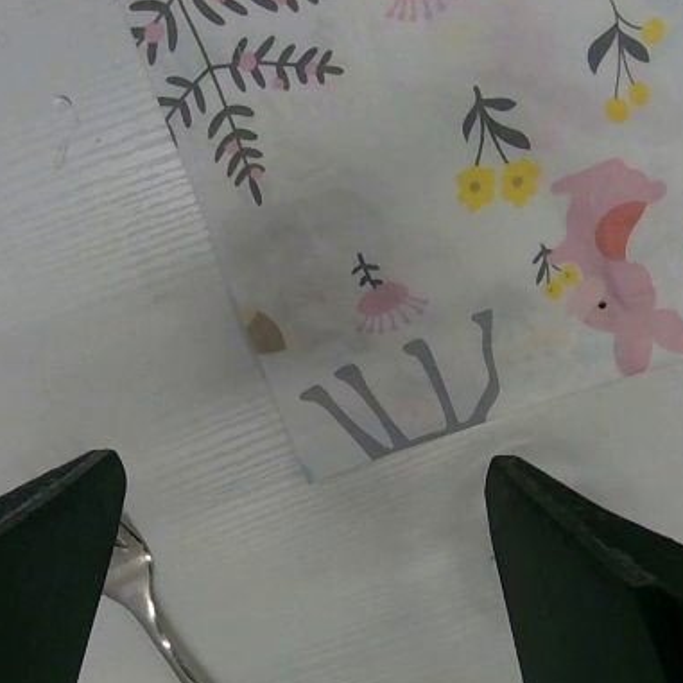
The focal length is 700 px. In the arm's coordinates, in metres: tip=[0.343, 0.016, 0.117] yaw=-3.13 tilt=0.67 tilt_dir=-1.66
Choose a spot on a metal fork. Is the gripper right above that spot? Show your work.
Metal fork: pixel (190, 682)
Going straight down, the gripper lands at: (293, 378)
Gap right in the picture ≈ -0.041 m
Gap up in the picture ≈ -0.123 m
Picture right, in the arm's axes = (cos(yaw), sin(yaw)) = (cos(-3.13), sin(-3.13)) = (-1.000, -0.012)
Picture up, in the arm's axes = (-sin(yaw), cos(yaw)) = (0.012, -1.000)
Move = gap right · picture right + gap up · picture up = -0.041 · (-1.000, -0.012) + (-0.123) · (0.012, -1.000) = (0.040, 0.123) m
Target = tip + move = (0.343, 0.016) + (0.040, 0.123) = (0.383, 0.139) m
Distance to move = √(0.040² + 0.123²) = 0.129 m
Lined up (within 0.02 m)? 0.129 ≥ 0.02, so no
